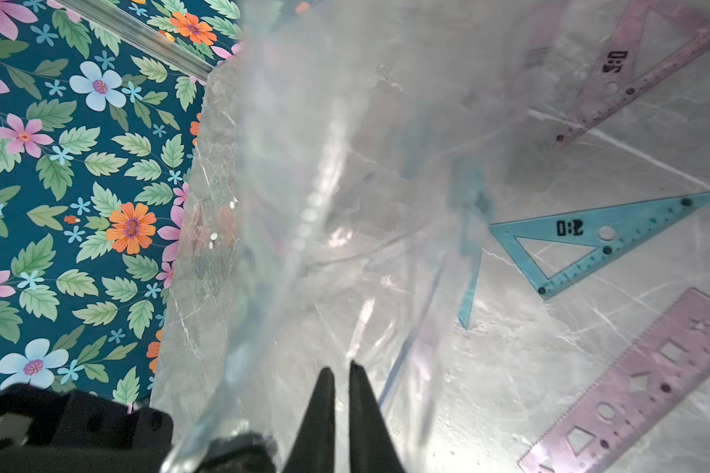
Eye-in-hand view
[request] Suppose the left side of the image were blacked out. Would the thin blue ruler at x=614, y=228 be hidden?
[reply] no
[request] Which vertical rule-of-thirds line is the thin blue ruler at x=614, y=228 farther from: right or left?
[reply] left
